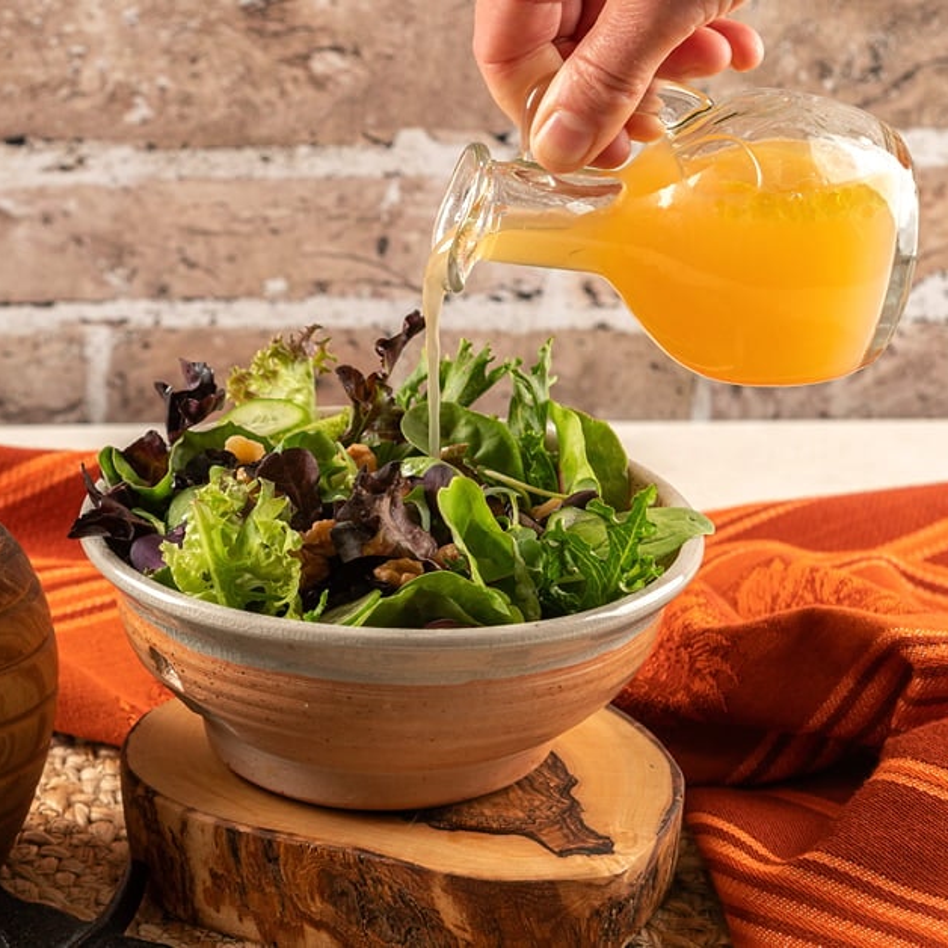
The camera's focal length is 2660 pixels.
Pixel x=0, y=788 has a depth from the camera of 29.4 in.
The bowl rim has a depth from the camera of 26.9 in.
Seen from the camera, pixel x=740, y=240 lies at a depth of 29.0 in.
